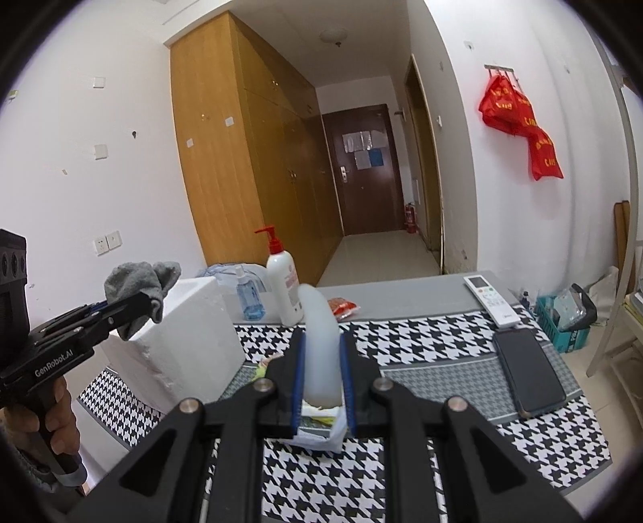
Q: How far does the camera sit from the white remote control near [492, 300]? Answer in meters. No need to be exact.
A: ~0.38 m
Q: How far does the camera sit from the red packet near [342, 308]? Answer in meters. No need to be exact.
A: ~0.47 m
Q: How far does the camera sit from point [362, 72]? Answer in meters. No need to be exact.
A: ~2.69 m
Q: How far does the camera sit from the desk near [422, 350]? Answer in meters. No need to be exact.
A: ~0.35 m
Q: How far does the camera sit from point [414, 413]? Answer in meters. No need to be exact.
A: ~0.06 m
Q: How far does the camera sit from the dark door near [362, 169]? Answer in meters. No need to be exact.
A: ~3.58 m
